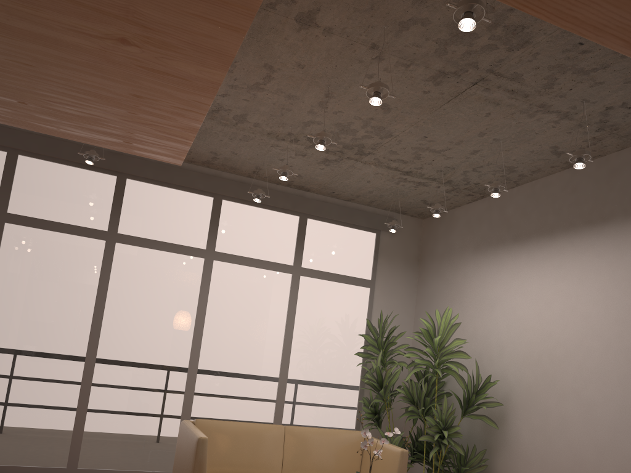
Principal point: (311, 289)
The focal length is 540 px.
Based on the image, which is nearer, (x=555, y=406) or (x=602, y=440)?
(x=602, y=440)

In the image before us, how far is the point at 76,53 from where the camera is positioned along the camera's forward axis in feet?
7.66

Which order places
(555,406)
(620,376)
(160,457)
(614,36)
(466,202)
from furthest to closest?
(466,202)
(160,457)
(555,406)
(620,376)
(614,36)

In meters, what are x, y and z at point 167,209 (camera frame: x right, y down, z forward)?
(-1.54, -0.86, 5.82)

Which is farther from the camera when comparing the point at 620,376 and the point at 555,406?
the point at 555,406

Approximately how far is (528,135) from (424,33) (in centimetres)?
156

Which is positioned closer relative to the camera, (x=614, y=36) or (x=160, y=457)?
(x=614, y=36)

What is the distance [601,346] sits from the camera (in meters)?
4.24

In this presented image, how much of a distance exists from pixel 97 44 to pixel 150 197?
3.62m

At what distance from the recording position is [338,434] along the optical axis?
16.5ft

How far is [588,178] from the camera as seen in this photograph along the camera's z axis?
462 cm

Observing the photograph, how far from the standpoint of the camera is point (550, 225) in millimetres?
4935

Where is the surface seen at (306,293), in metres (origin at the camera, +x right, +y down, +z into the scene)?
(-0.06, 0.05, 6.33)

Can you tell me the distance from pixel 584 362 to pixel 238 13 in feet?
12.4

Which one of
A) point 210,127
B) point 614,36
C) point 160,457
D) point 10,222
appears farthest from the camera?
point 160,457

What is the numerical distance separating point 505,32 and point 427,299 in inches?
153

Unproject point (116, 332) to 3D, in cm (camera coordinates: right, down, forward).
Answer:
(-199, 44, 553)

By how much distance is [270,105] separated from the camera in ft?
14.2

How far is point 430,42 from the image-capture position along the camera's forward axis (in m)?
3.24

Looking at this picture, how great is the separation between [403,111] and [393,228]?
73.4 inches

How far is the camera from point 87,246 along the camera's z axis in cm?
550

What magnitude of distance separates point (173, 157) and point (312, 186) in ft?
9.48

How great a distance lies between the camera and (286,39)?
3.39 meters
